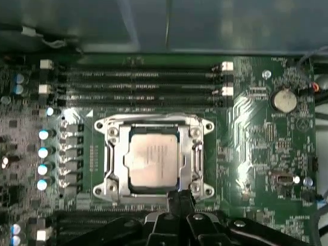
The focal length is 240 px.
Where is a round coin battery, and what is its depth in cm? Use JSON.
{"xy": [284, 101], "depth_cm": 20.5}
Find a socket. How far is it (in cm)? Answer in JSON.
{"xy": [154, 161], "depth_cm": 19.7}
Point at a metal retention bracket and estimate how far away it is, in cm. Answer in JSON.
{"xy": [108, 159], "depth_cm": 20.1}
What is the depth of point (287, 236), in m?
0.096
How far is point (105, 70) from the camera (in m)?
0.207
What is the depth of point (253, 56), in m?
0.212
